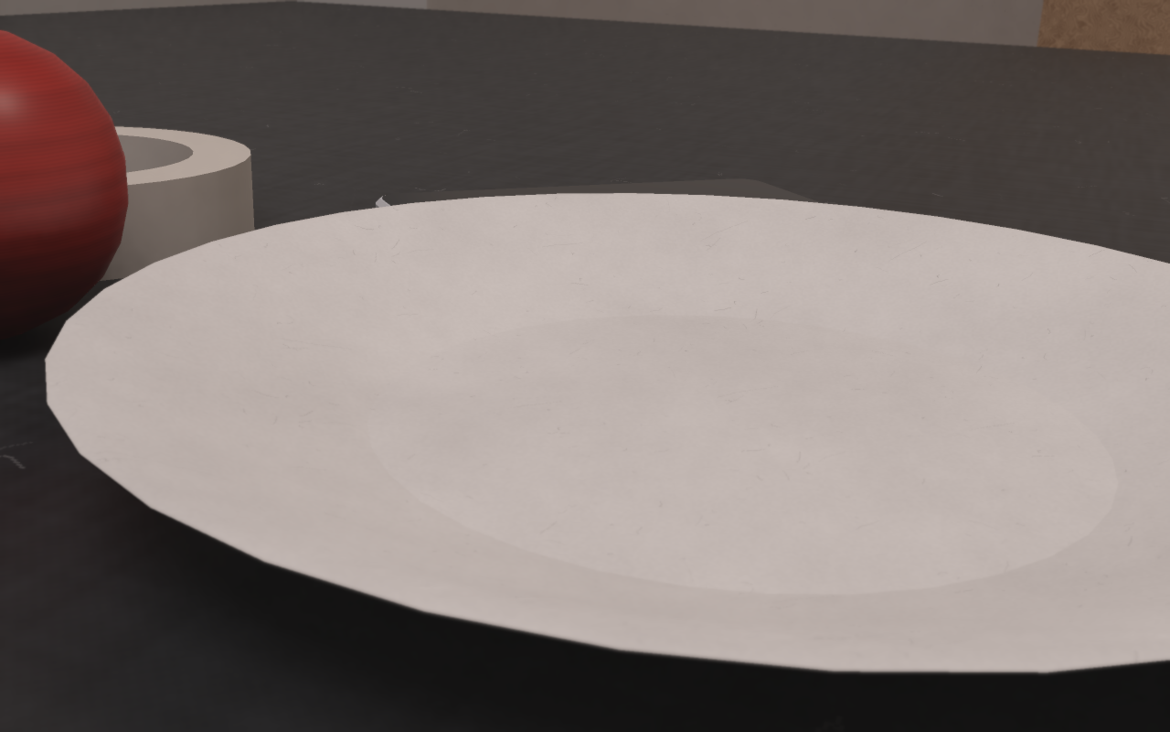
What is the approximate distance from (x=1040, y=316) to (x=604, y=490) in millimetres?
129

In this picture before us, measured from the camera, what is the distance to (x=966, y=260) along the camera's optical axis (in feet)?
1.00

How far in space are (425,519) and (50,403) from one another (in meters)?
0.06

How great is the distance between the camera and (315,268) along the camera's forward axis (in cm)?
27.6

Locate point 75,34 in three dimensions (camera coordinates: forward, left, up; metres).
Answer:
(1.014, 0.410, 0.266)

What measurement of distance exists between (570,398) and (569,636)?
121 mm

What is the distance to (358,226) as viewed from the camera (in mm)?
297

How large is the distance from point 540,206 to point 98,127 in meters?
0.11

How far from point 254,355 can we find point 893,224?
0.553ft

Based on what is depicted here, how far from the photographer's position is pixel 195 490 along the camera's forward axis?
15.6 centimetres

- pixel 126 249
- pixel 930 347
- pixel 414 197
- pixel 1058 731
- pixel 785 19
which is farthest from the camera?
pixel 785 19

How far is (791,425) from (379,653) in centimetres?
9.9

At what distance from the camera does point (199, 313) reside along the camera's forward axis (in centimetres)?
23.8

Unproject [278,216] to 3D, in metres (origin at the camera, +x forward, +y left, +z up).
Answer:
(0.403, 0.098, 0.048)

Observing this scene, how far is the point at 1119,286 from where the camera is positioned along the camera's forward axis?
0.915ft

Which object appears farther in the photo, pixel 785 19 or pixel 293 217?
pixel 785 19

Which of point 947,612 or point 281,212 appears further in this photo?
point 281,212

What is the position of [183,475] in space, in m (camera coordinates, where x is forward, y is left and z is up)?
(0.163, 0.052, -0.014)

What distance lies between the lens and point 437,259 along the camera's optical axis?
0.976 ft

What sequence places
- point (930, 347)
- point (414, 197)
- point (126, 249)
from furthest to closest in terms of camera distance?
point (414, 197), point (126, 249), point (930, 347)

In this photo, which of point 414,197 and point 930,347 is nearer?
point 930,347

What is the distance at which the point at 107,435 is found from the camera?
0.17 metres

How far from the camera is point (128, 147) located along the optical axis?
39.5 centimetres
